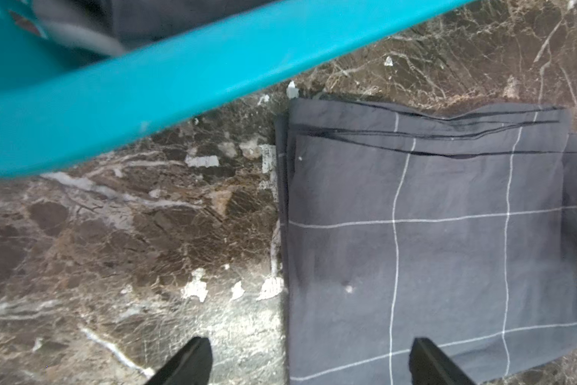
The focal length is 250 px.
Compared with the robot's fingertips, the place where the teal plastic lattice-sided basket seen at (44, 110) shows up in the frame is higher.
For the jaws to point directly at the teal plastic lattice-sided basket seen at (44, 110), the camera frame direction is up.
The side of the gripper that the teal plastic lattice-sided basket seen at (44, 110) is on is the left.
